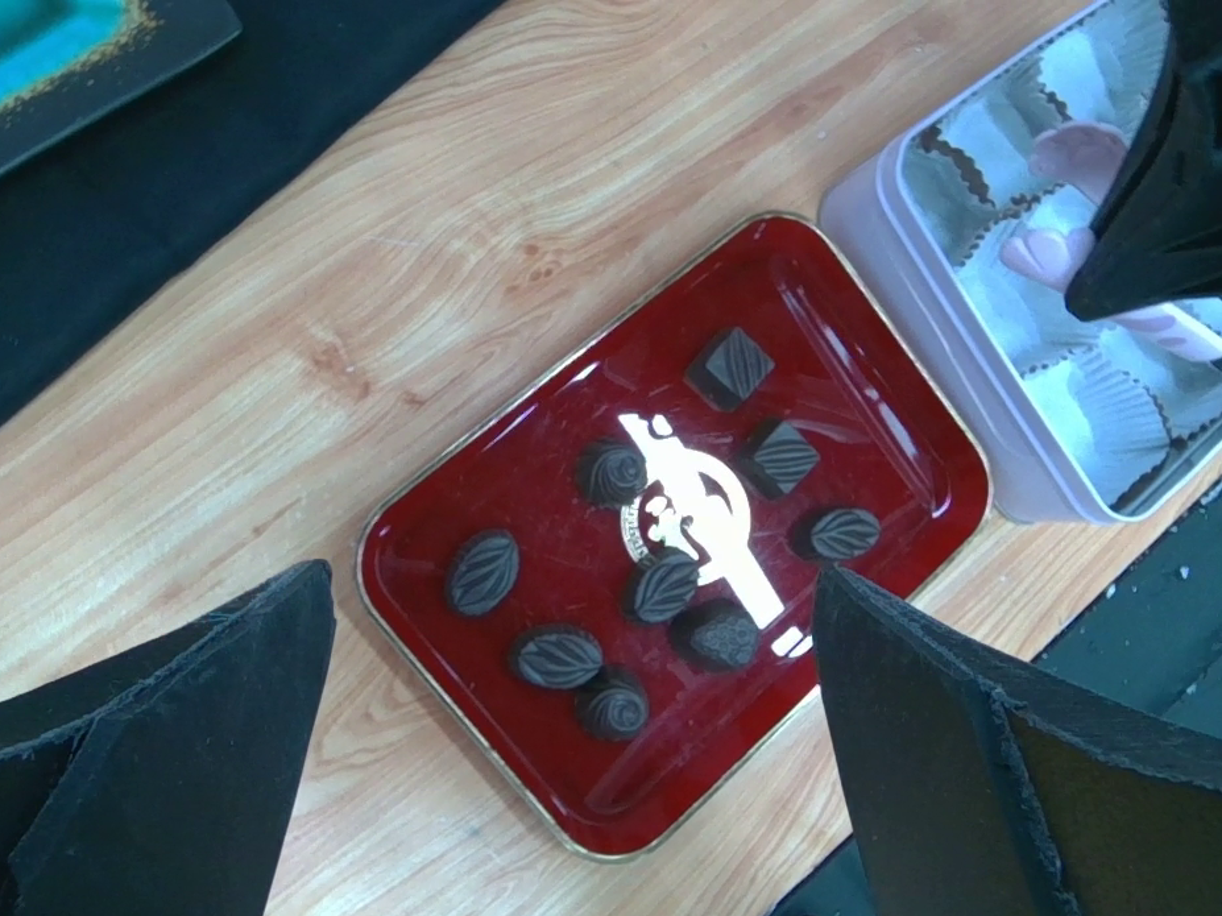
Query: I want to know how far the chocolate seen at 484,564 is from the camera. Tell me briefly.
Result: It's about 32.0 centimeters away.
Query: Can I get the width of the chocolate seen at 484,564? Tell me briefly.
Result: Something like 3.4 centimeters.
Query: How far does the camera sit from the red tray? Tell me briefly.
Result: 36.8 centimeters or so.
